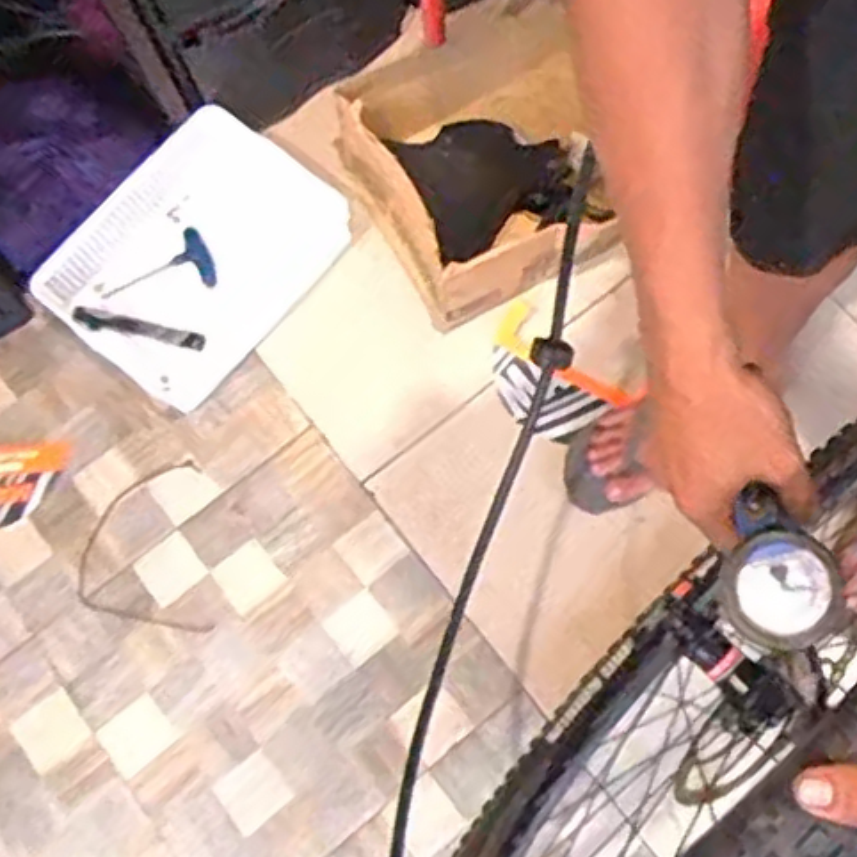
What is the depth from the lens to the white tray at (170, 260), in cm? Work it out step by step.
Opposite edges: (292, 158), (100, 356)
Actual size across the view ≈ 34.8 cm
Size in the image = √((292 − 100)² + (356 − 158)²) = 276 px
Focal length ≈ 1000 px
Depth = focal length × actual size / size in the image = 1000 × 34.8 / 276 = 126.1 cm
